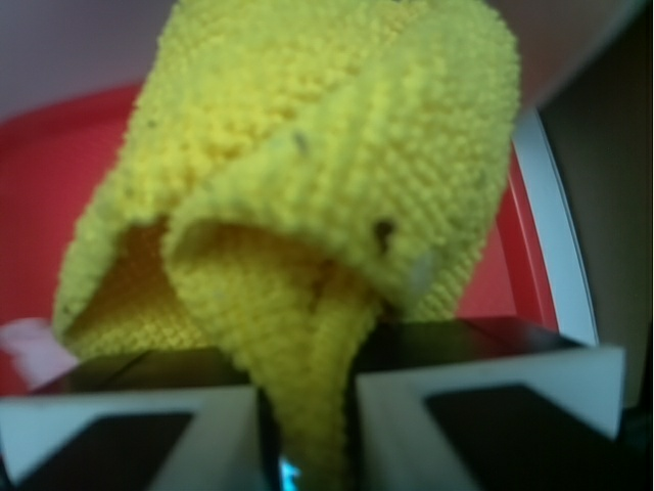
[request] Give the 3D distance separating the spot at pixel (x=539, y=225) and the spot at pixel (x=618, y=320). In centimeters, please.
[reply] 7.8 cm
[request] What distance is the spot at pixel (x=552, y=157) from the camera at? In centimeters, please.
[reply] 23.0 cm
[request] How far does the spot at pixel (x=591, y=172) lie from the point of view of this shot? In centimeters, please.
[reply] 20.0 cm
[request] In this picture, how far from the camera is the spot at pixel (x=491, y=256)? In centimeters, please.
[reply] 22.2 cm
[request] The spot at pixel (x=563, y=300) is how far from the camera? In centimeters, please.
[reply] 22.1 cm
